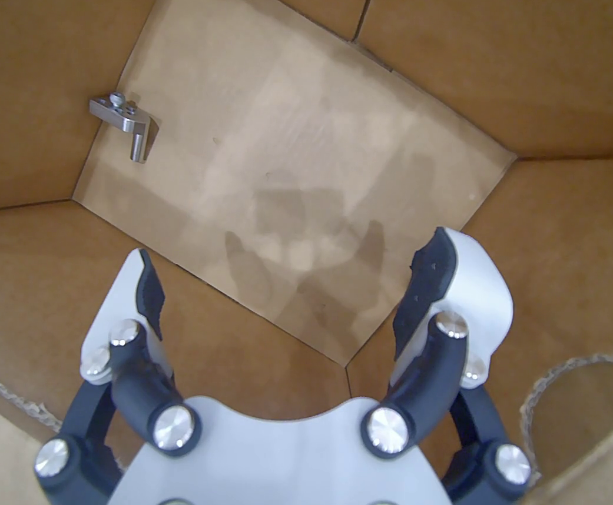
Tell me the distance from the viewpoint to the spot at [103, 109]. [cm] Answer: 18.7
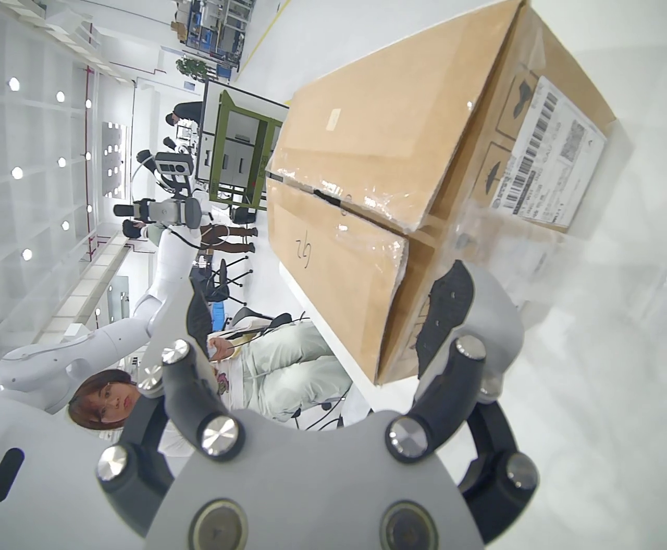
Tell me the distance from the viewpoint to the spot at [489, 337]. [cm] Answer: 7.6
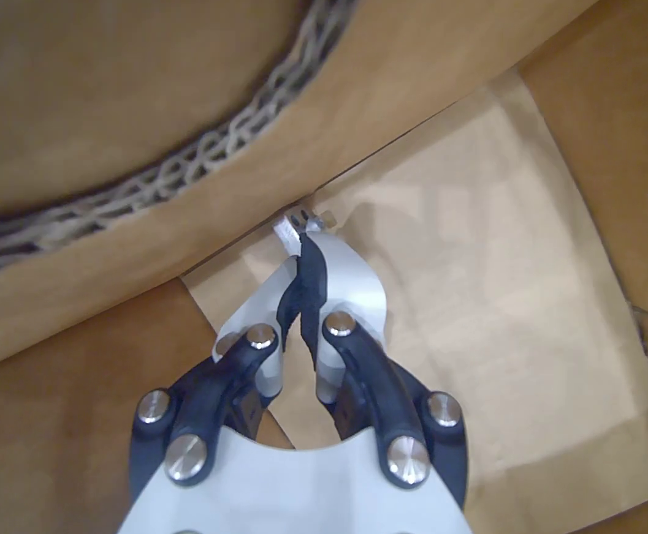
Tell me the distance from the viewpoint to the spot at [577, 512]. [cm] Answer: 19.2
